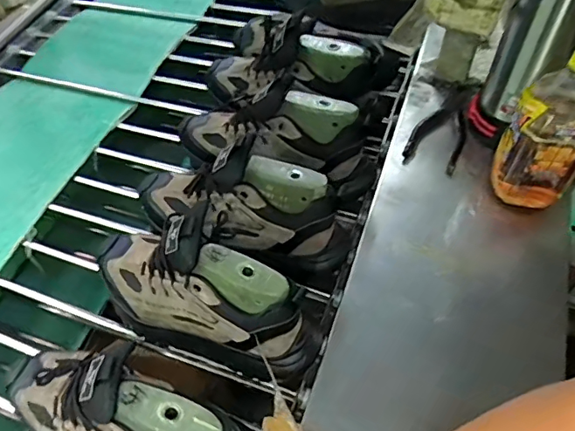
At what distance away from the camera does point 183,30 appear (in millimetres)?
1095

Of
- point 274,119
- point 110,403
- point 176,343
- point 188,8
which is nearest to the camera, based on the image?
point 110,403

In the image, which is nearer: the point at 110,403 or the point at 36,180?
the point at 110,403

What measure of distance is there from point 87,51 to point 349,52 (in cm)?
64.9

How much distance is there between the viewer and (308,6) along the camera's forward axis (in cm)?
111.3

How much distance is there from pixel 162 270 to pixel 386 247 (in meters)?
0.290

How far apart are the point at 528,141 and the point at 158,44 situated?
30.22 inches

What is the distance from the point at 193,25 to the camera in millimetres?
1108

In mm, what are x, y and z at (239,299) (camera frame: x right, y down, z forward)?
(-52, 90, 529)

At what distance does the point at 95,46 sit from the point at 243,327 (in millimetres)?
859

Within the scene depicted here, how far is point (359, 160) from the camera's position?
0.732m

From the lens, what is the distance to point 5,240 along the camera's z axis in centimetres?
72.6

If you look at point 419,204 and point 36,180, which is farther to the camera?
point 36,180

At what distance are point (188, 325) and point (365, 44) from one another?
60.6cm

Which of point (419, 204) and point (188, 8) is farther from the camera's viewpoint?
point (188, 8)

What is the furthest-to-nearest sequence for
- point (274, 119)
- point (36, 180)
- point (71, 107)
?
point (71, 107) → point (36, 180) → point (274, 119)

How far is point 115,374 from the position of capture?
418 mm

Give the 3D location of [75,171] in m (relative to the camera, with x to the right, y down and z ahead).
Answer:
(-0.367, -0.076, 0.835)

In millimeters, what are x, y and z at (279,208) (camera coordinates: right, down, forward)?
(-13, -8, 626)

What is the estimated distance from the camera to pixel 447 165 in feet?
2.564

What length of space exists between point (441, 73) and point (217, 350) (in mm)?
605

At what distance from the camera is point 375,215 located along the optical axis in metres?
0.699

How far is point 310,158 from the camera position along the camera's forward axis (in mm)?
709
